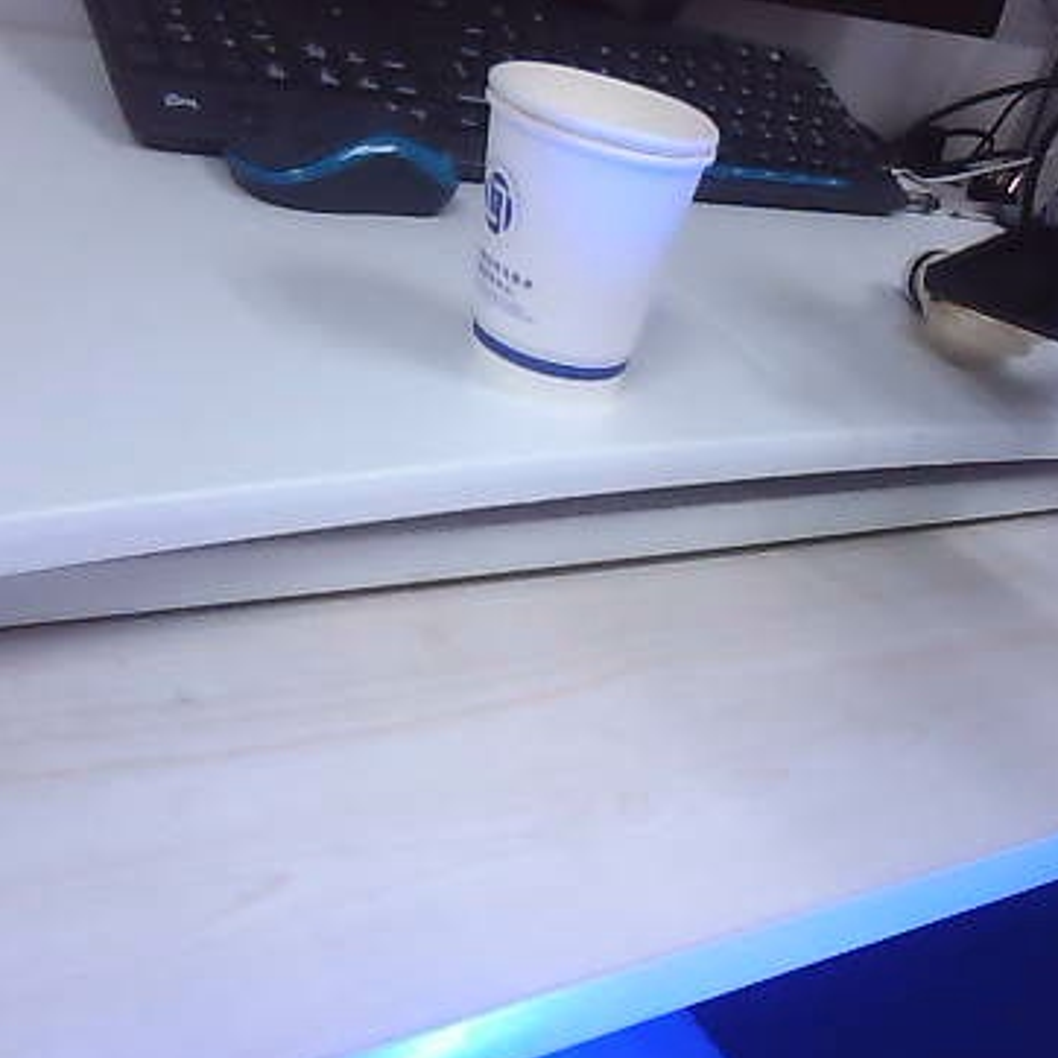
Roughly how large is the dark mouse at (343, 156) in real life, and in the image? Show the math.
Actual size ≈ 9.6 cm
Edges: (226, 152), (454, 161)
Size in pixels = √((454 - 226)² + (161 - 152)²) = 228 px
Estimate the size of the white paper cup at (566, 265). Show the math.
Actual size ≈ 9.7 cm
Edges: (542, 372), (610, 76)
Size in pixels = √((610 - 542)² + (372 - 76)²) = 304 px
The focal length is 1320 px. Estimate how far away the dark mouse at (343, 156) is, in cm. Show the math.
Distance from the camera = focal length · actual size / size in pixels = 1320 · 9.6 / 228 = 55.6 cm
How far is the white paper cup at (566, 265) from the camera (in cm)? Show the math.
Distance from the camera = focal length · actual size / size in pixels = 1320 · 9.7 / 304 = 42.1 cm
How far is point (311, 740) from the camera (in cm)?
36.8
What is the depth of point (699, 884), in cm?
36.1
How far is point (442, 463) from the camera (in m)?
0.394
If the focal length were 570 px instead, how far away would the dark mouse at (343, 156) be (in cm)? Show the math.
Distance from the camera = focal length · actual size / size in pixels = 570 · 9.6 / 228 = 24.0 cm
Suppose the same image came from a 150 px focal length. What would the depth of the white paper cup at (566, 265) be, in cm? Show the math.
Distance from the camera = focal length · actual size / size in pixels = 150 · 9.7 / 304 = 4.8 cm
